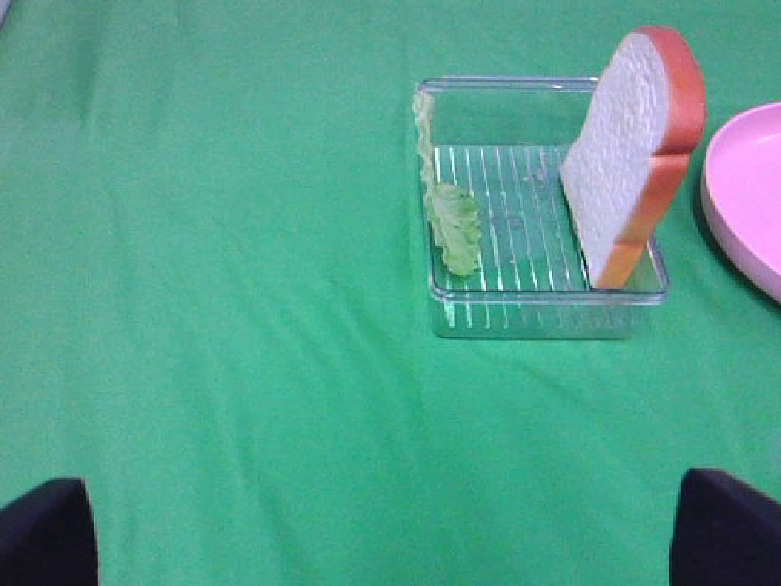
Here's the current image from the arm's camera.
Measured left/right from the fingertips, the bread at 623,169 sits fourteen centimetres right.
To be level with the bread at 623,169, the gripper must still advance thirty-three centimetres.
